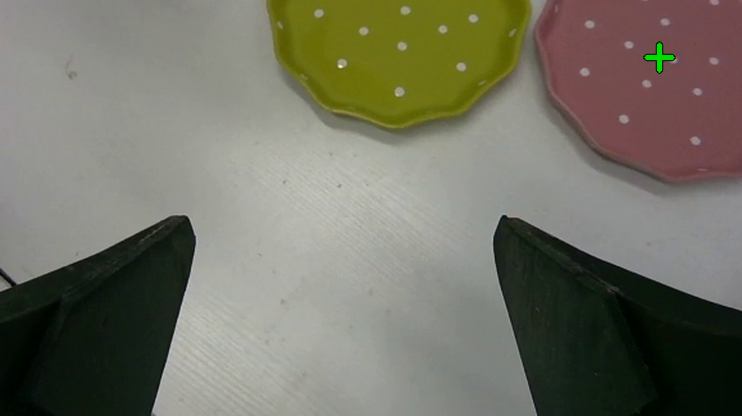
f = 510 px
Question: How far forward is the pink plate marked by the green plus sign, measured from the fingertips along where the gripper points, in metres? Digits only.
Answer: 0.216

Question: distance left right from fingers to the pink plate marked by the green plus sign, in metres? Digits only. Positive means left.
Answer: -0.233

